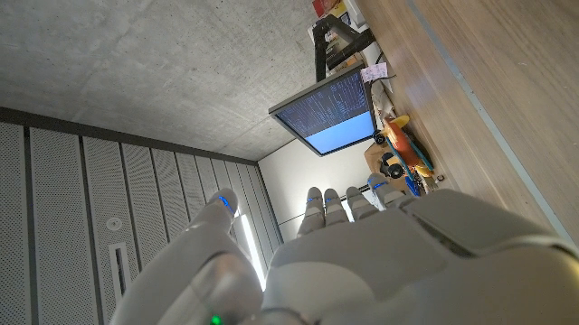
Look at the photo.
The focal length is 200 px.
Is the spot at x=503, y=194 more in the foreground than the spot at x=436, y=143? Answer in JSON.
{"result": true}

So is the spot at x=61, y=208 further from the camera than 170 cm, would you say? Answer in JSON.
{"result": false}

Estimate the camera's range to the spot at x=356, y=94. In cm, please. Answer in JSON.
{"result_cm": 77.3}

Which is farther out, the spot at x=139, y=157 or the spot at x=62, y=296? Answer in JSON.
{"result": "spot at x=139, y=157"}

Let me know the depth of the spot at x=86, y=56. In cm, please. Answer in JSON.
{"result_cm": 92.5}

